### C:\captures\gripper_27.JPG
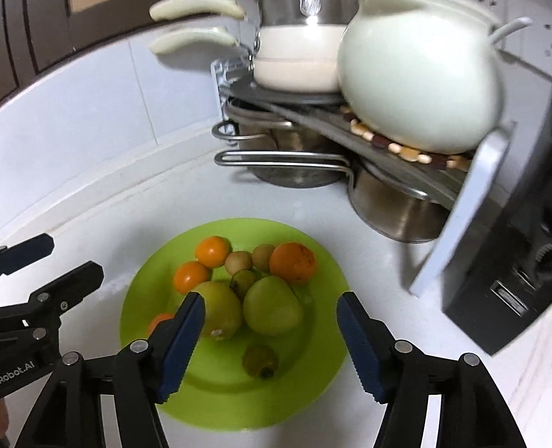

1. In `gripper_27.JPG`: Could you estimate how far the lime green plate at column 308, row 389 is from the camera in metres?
0.160 m
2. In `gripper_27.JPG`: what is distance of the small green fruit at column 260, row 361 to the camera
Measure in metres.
0.170 m
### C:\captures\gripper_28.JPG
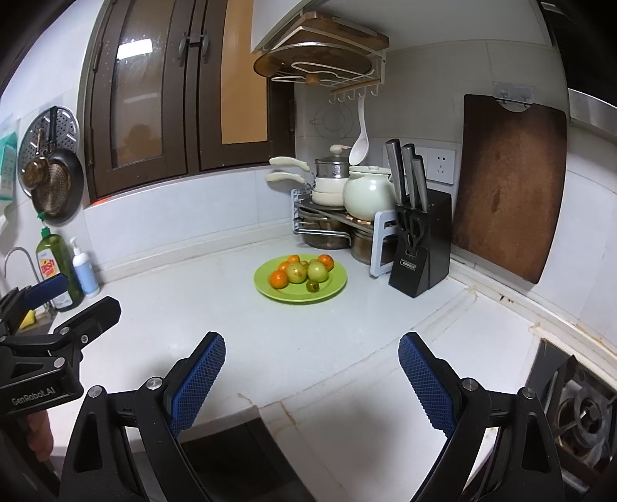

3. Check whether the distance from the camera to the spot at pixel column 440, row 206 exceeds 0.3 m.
yes
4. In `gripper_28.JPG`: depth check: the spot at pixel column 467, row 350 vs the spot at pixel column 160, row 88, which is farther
the spot at pixel column 160, row 88
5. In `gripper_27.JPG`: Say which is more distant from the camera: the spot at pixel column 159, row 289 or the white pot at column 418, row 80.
the spot at pixel column 159, row 289
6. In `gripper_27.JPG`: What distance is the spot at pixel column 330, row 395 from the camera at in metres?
0.169 m
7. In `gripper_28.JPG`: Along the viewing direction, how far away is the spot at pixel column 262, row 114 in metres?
0.720 m
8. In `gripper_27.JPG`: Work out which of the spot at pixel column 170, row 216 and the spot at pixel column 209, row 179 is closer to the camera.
the spot at pixel column 170, row 216
